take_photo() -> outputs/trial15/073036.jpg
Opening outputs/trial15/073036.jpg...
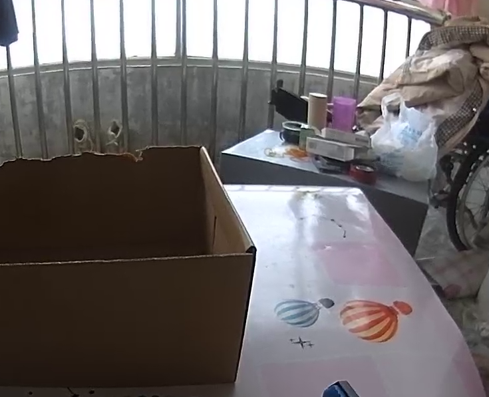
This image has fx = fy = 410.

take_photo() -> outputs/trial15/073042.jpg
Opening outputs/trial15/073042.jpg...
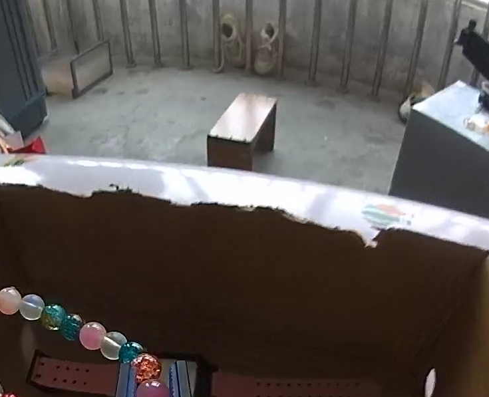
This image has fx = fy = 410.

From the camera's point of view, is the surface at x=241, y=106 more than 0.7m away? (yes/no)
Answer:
Yes.
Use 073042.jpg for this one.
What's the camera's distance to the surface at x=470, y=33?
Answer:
About 1.067m.
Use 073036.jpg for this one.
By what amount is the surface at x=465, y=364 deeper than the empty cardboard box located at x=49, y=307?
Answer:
About 0.100m.
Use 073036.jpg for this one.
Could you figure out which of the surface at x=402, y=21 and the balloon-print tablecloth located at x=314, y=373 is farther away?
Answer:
The surface at x=402, y=21.
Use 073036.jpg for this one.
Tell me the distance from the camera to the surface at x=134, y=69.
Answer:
About 1.915m.
